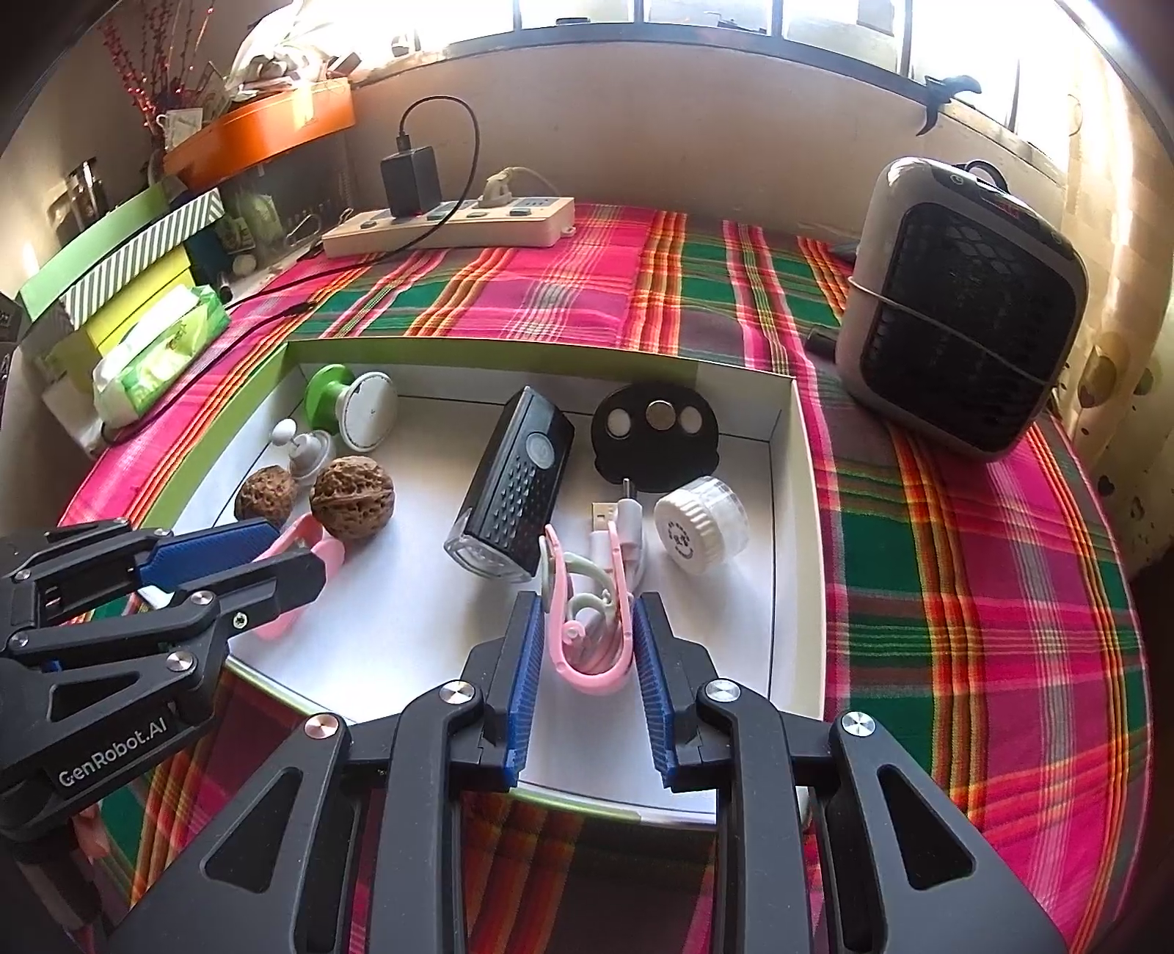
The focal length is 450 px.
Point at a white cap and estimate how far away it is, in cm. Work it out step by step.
Position in the image: (703, 525)
Edge pixels: (683, 487), (721, 561)
Apparent span = √((721 - 683)² + (561 - 487)²) = 83 px
Actual span ≈ 2.5 cm
Distance = focal length × actual span / apparent span = 450 × 2.5 / 83 = 13.6 cm
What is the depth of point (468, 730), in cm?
7.2
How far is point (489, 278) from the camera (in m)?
0.281
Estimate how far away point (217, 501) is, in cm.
15.8
